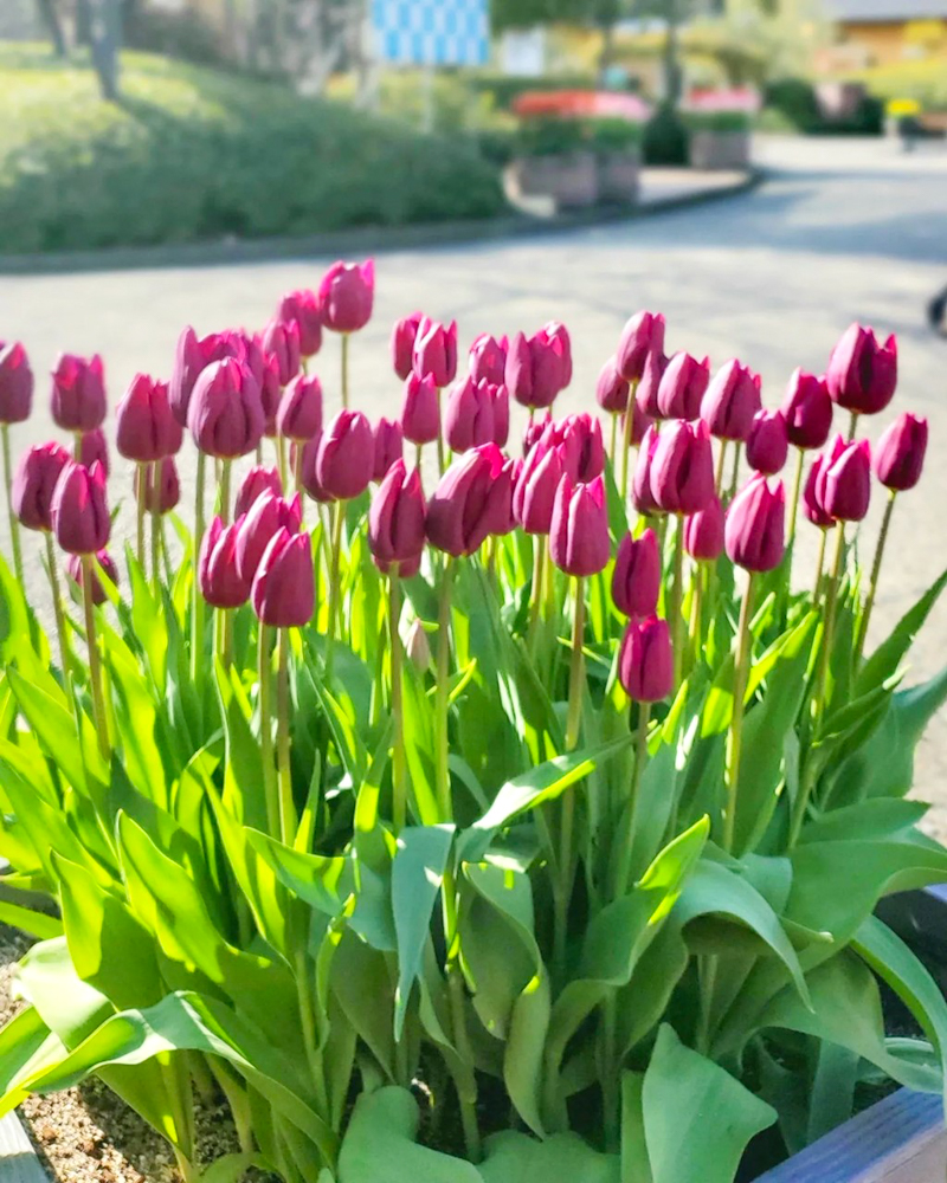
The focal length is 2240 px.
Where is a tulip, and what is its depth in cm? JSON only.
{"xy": [470, 502], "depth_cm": 116.8}
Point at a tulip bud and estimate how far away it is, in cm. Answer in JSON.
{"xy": [397, 517], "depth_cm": 116.1}
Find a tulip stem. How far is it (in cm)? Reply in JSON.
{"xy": [738, 713], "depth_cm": 128.2}
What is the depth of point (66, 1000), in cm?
134.0
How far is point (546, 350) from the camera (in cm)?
143.3
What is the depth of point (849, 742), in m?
1.476
